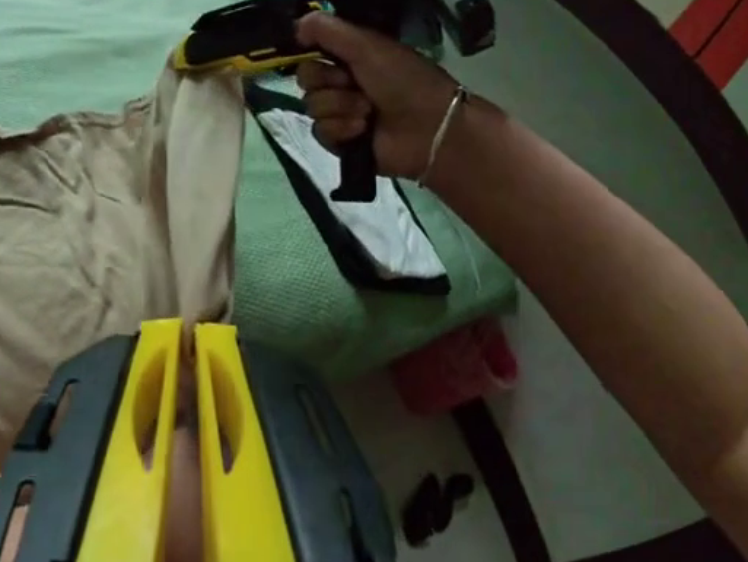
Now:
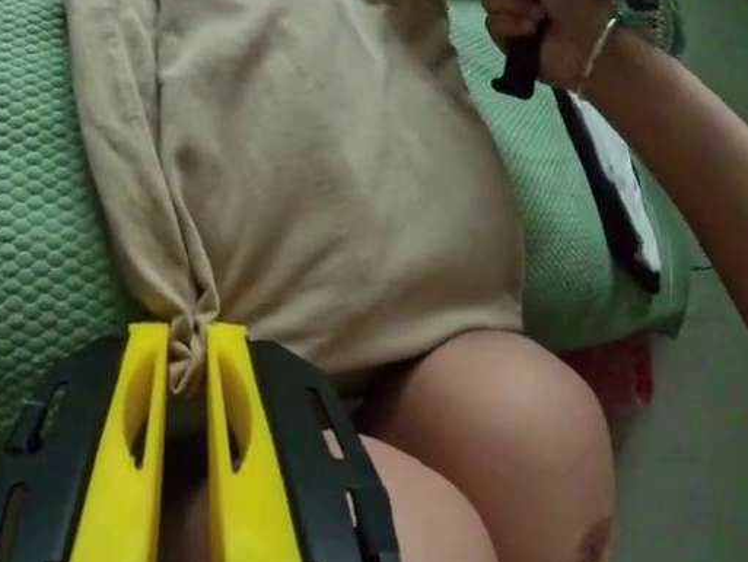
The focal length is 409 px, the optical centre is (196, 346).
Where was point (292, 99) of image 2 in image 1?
out of view
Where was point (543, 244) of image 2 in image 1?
[247, 308]
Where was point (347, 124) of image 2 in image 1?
[29, 284]
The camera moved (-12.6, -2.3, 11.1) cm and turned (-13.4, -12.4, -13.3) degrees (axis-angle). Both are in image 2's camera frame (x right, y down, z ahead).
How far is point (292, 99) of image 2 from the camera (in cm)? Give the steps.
Same point in image 1: out of view, so can't triangulate
Depth: about 18.8 cm
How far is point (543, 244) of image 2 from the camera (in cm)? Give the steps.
Same point in image 1: (247, 308)
Lens distortion: too large to triangulate
Depth: about 25.0 cm
